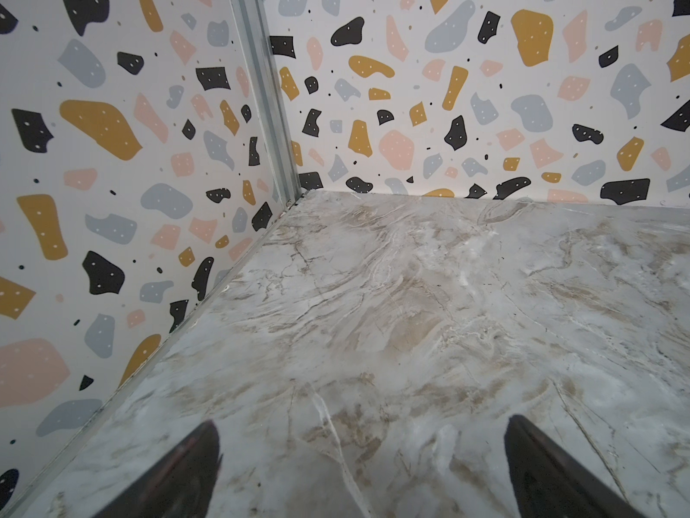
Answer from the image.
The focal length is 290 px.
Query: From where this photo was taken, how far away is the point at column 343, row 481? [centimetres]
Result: 17.8
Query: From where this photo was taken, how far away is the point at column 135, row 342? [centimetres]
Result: 31.9
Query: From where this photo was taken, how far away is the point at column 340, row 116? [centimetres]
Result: 46.6
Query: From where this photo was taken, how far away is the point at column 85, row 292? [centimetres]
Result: 27.5
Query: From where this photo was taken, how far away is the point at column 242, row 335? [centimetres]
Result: 27.9
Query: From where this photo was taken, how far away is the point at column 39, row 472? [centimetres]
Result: 25.2
